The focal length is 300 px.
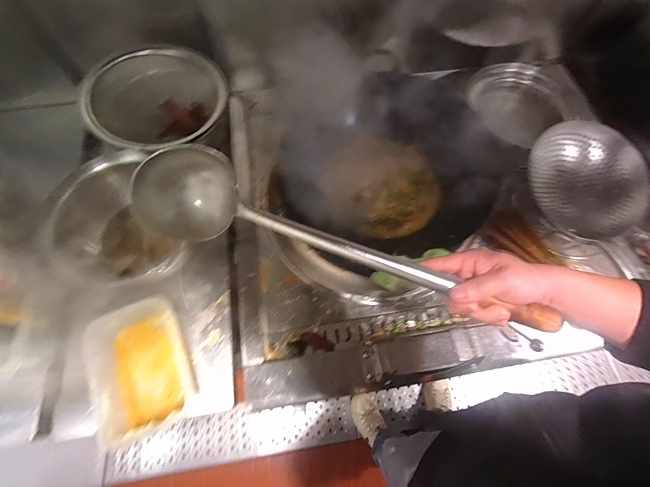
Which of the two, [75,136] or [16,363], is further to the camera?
[75,136]

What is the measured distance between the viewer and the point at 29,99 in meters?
0.86

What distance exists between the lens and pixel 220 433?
1207 mm

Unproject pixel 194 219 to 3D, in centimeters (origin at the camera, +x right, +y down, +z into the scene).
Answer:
(-17.2, -3.1, 39.7)

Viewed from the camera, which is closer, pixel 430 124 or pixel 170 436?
pixel 430 124

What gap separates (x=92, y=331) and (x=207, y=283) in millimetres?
202

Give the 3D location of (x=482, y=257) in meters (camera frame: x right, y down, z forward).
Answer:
(0.178, 0.016, 0.342)

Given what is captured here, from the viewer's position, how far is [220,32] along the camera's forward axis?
2.439 ft

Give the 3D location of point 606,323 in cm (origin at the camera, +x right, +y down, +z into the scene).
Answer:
(29.9, 8.5, 32.2)

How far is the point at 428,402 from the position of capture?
1.28 m

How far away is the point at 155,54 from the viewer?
64.5cm

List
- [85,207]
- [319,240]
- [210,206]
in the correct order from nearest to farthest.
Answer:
[319,240] → [210,206] → [85,207]

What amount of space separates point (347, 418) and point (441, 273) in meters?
1.13

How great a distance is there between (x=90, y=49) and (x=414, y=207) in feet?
3.25

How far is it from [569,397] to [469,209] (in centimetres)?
34.1

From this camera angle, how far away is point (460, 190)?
0.62 meters

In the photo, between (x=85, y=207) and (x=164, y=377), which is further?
(x=85, y=207)

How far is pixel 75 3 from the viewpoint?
29.91 inches

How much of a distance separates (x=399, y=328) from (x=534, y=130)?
0.73 metres

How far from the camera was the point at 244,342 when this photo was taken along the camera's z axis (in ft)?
1.94

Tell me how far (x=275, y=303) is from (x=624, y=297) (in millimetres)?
546

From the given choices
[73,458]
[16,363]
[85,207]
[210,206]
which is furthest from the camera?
[73,458]

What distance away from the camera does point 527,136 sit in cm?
89.4
